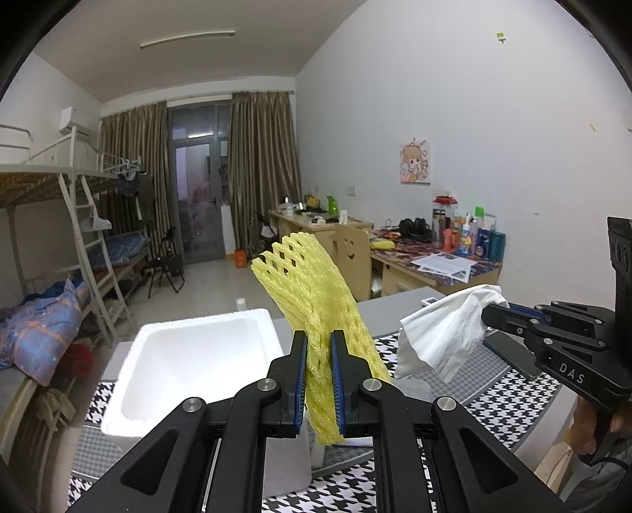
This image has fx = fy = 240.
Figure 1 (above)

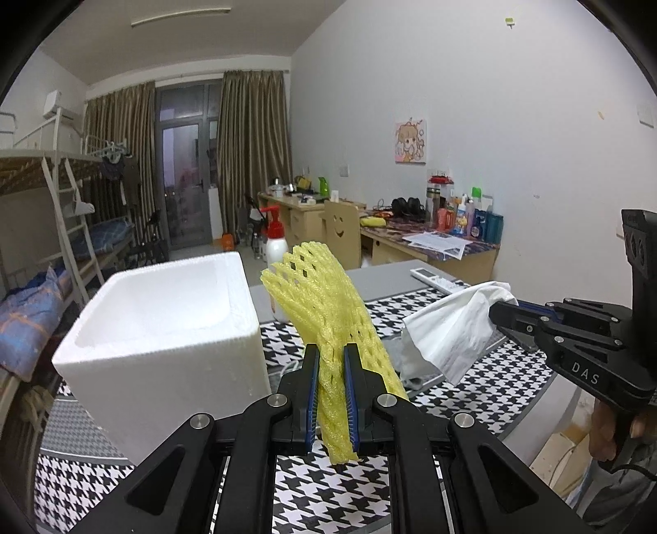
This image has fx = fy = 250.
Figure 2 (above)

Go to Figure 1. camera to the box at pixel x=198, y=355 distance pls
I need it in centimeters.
26.6cm
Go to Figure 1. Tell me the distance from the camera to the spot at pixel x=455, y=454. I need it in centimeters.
4.3cm
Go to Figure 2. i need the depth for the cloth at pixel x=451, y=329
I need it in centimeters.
17.0cm
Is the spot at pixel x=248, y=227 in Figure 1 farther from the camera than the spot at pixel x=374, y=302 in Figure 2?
yes
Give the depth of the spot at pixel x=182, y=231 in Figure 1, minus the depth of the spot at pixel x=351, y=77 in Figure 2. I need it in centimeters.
163.1cm
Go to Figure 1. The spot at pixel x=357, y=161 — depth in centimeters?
208.5cm
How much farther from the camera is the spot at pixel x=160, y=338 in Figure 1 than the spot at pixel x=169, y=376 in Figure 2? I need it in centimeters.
11.0cm
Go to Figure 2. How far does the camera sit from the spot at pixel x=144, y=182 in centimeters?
257.6cm
